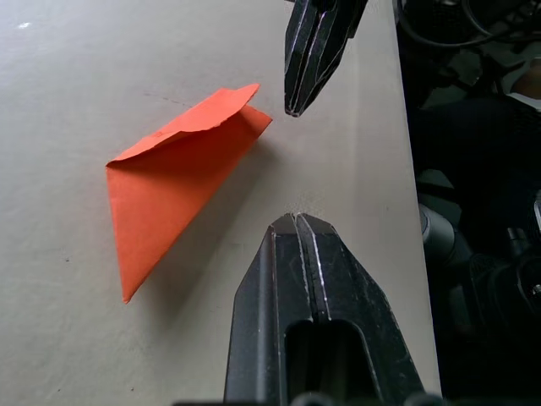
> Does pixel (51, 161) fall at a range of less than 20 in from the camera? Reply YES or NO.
YES
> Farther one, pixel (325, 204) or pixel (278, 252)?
I'd go with pixel (325, 204).
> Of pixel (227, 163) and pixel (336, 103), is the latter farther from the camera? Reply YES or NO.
YES
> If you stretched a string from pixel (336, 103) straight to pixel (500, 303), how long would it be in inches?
That's roughly 8 in.
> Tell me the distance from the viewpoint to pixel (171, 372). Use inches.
Somewhere near 5 in.
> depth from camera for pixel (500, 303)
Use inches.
Approximately 10 in.
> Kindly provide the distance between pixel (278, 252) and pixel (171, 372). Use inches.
~3 in
